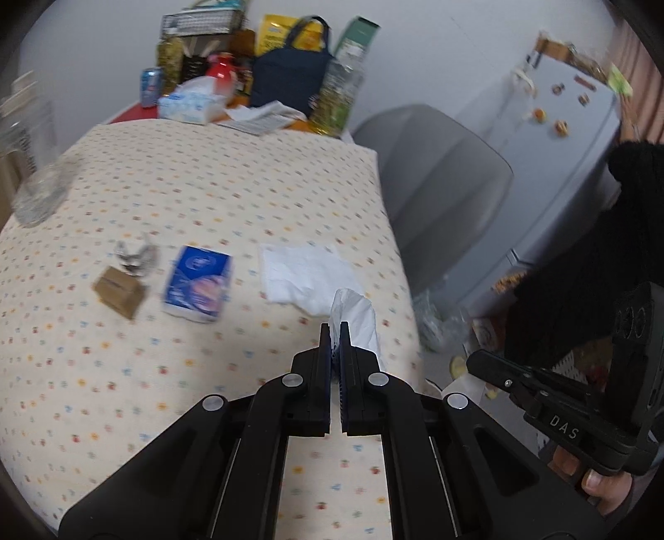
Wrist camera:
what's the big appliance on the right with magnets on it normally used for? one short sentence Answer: It keeps food and drinks cold.
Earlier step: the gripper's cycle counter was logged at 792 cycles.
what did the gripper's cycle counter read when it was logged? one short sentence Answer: It read 792 cycles.
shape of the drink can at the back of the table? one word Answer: Cylindrical
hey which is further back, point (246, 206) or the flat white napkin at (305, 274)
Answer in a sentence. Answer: Between point (246, 206) and the flat white napkin at (305, 274), the one lying at greater depth is point (246, 206).
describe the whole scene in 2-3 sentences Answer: A table with a patterned cream tablecloth has a few small items on it, including a brown box, a silver crumpled wrapper, a blue and white packet and white tissues. Bottles, a can, a dark bag and other household items are crowded at the far end. A grey chair and a fridge are on the right, and a black gripper reaches in from the bottom.
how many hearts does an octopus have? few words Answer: Three hearts
